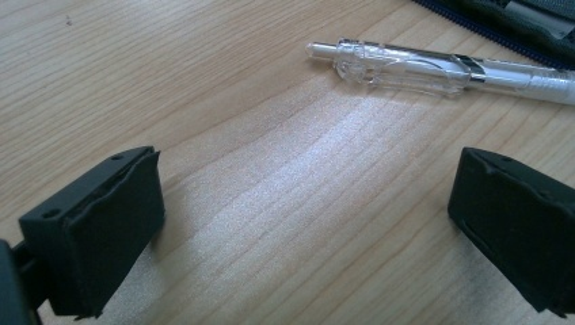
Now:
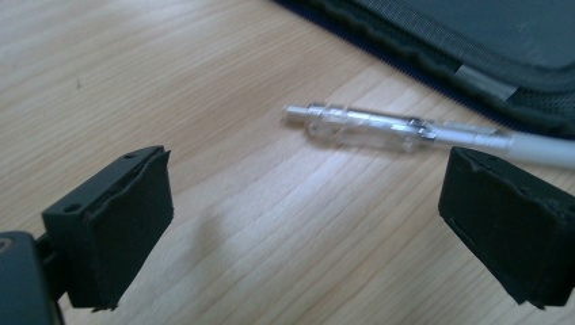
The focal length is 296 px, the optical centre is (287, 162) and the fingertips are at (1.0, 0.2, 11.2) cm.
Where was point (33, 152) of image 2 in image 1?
[15, 93]
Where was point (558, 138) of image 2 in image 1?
out of view
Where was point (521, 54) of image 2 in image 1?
out of view
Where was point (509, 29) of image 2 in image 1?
out of view
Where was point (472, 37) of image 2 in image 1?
out of view
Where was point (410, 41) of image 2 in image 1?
out of view
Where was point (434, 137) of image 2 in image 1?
[483, 78]
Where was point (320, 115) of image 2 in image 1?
[352, 52]
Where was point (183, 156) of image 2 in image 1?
[193, 99]
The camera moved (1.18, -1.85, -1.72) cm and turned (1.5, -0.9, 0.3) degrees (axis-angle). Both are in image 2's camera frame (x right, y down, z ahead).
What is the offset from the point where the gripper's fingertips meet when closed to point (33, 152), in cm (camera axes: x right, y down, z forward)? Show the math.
Same point in image 1: (15, 93)
Lens distortion: small
Corrected for the turn = (15, 93) rotated by (-1.5, 0.9, -0.3) degrees = (25, 103)
Parallax in y = 103 − 152 = -49 px
Pixels from centre = 103 − 162 = -59 px
Depth = (focal length × move down − pixels from centre × move ahead) / parallax = (296 × (-1.85) − (-59) × (-1.72)) / (-49) = (-547.6 − 101.48) / (-49) = -649.08 / (-49) = 13.2 cm
Right of the camera ≈ -11.5 cm
Down from the camera ≈ -0.5 cm
Offset = (right, down, depth) − fingertips = (-11.5, -0.5, 13.2) − (1.0, 0.2, 11.2) = (-12.5, -0.7, 2.0) cm
Between the fingers? no
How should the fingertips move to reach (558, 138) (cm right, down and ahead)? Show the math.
Same point in image 1: out of view, so can't triangulate
Estimated depth ≈ 13.2 cm
Right of the camera = (x − centre x) × depth / focal length = (558 − 287) × 13.2 / 296 = 12.1 cm
Down from the camera = (y − centre y) × depth / focal length = (138 − 162) × 13.2 / 296 = -1.1 cm
Offset = (right, down, depth) − fingertips = (12.1, -1.1, 13.2) − (1.0, 0.2, 11.2) = (11.1, -1.3, 2.0) cm
Between the fingers? no
